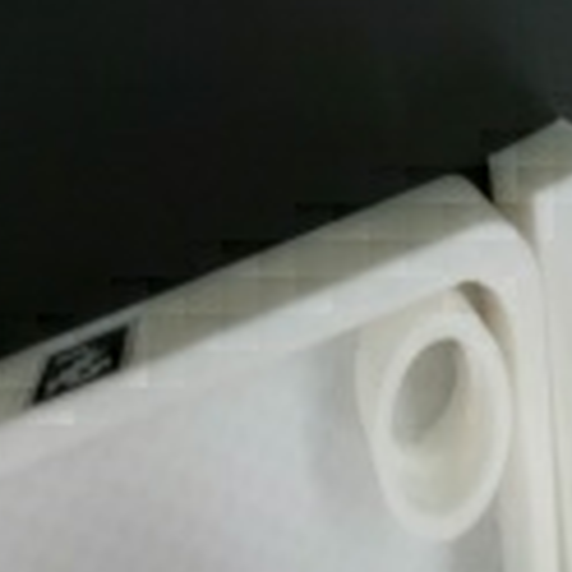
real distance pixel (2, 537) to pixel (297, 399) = 8 cm
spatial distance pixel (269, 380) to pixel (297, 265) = 2 cm
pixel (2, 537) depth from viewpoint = 19 cm
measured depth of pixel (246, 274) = 18 cm
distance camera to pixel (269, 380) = 19 cm
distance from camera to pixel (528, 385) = 17 cm
